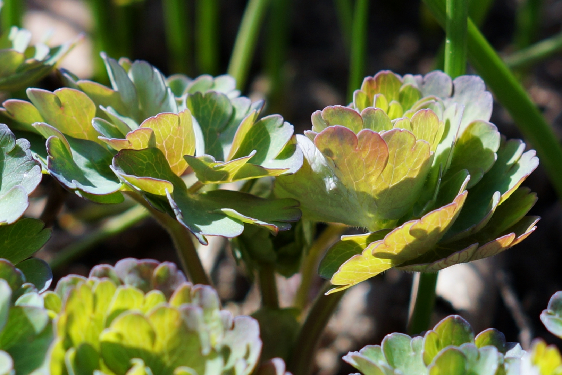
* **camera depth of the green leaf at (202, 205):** 15cm.
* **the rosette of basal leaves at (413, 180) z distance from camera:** 14cm.
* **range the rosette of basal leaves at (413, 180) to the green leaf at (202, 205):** 4cm.
